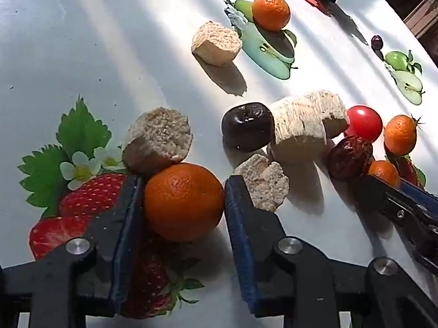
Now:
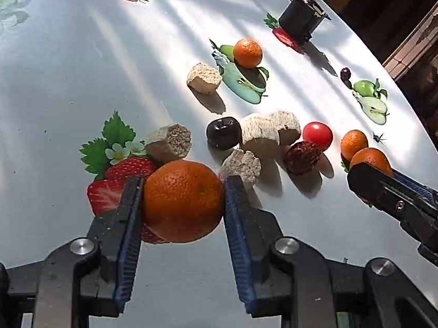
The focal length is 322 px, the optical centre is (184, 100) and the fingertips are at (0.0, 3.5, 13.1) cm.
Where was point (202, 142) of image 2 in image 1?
[215, 138]
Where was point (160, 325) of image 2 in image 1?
out of view
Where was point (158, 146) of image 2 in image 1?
[137, 148]
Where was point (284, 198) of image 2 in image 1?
[325, 215]
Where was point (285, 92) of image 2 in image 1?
[318, 63]
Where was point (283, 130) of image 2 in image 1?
[328, 120]
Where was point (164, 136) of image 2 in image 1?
[141, 129]
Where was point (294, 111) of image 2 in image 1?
[337, 92]
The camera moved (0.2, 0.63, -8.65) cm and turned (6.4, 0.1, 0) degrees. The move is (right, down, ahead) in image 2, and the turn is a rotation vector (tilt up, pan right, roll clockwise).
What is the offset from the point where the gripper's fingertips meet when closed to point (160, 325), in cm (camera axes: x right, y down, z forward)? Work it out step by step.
Match in image 1: out of view, so can't triangulate
Depth by eye ≈ 14.1 cm
Right of the camera ≈ -1.3 cm
Down from the camera ≈ 12.0 cm
From the fingertips = (right, down, depth) − fingertips = (-1.3, 12.0, 14.1) − (0.0, 3.5, 13.1) = (-1.3, 8.5, 1.0) cm
Would closing now pinch that exact spot? no
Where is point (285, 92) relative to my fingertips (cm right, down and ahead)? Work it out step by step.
Match in image 1: (318, 63)
Lens distortion: too large to triangulate
Depth by eye ≈ 35.6 cm
Right of the camera ≈ 11.6 cm
Down from the camera ≈ -0.9 cm
From the fingertips = (right, down, depth) − fingertips = (11.6, -0.9, 35.6) − (0.0, 3.5, 13.1) = (11.6, -4.4, 22.5) cm
Would closing now pinch that exact spot? no
